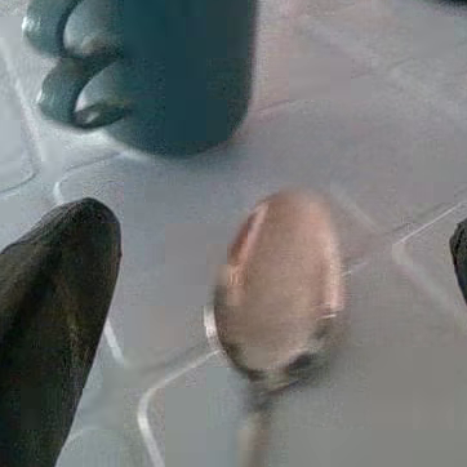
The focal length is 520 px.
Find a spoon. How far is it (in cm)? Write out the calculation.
Pixel: (271, 317)
Endpoints: (207, 330), (315, 367)
Apparent span = sqrt((315 - 207)**2 + (367 - 330)**2) = 114 px
Physical span ~ 3.3 cm
Distance from the camera = focal length * physical span / apparent span = 520 * 3.3 / 114 = 15.1 cm
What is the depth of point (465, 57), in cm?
34.3
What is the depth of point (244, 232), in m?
0.169
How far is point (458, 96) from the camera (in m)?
0.293
